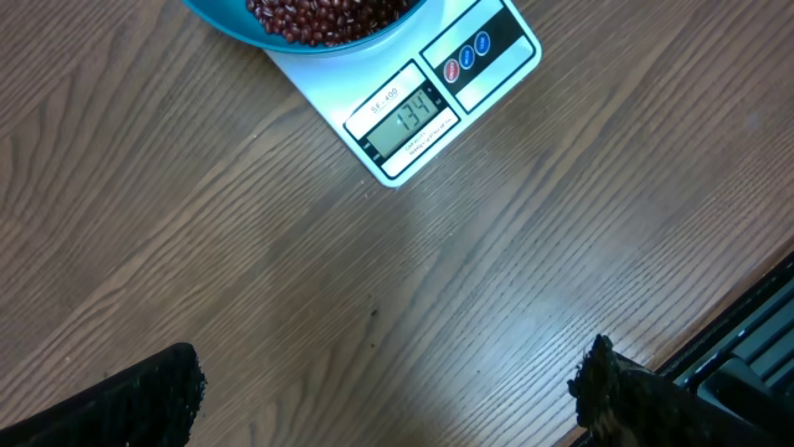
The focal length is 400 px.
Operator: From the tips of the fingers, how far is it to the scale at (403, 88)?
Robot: 0.228 m.
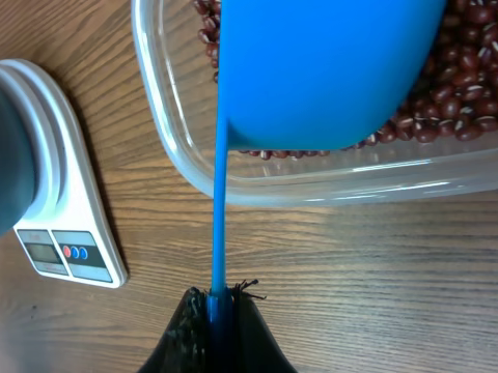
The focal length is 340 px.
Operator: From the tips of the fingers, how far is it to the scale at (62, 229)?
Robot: 0.273 m.
